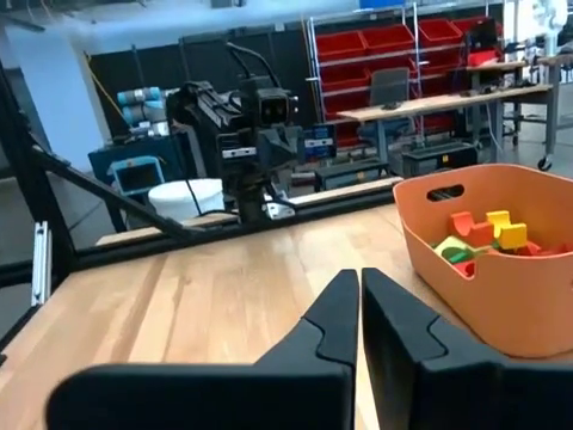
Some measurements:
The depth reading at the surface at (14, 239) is 3.55 meters.
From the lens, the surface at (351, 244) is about 0.66 meters away.
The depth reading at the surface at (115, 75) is 4.45 meters.
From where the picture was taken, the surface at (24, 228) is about 3.80 meters away.
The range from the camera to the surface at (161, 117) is 2.69 meters.
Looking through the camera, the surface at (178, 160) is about 2.67 meters away.
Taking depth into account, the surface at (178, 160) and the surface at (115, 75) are 2.43 meters apart.
